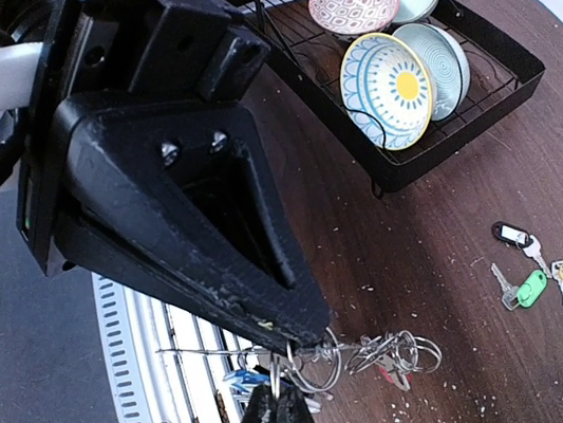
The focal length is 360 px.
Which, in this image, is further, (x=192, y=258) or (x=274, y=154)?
(x=274, y=154)

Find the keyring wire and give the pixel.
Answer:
(204, 350)

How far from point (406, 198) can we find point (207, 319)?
31.8 cm

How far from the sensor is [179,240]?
7.9 centimetres

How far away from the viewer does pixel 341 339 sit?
31.8 cm

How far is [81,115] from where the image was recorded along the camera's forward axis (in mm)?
71

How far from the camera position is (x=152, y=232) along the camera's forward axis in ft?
0.259

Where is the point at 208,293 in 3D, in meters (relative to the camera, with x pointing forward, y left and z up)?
(0.086, 0.018, -0.020)

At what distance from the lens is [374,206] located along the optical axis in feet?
1.208

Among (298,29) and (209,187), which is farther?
(298,29)

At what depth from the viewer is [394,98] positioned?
377mm

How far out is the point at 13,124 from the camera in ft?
0.255

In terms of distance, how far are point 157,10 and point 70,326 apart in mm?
386

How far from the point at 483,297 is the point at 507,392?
10.2 cm

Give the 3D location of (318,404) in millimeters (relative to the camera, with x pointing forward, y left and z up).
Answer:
(290, -34, -172)

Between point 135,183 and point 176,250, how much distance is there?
0.018 metres

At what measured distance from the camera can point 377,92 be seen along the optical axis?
1.262ft

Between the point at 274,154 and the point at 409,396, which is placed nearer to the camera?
the point at 409,396
